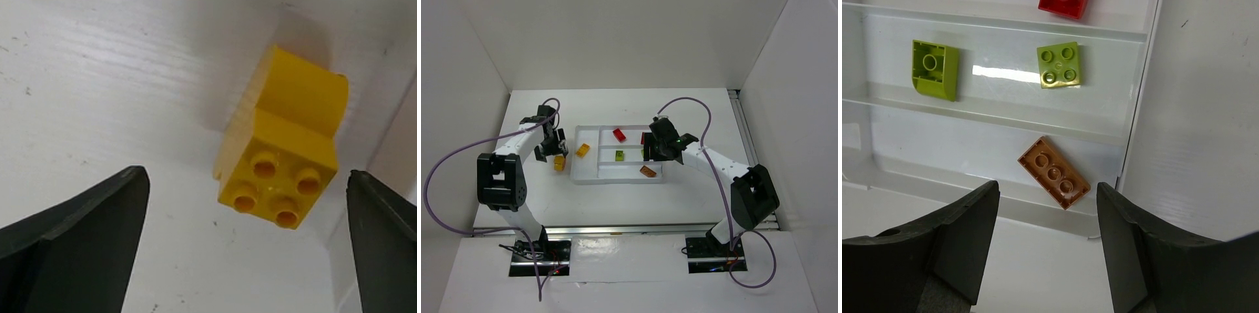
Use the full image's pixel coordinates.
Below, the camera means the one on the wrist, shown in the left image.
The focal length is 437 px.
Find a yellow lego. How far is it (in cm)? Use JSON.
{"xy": [282, 154], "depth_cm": 14.5}
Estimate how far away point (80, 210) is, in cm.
10.2
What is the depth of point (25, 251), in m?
0.08
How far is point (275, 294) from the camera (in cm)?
26.8
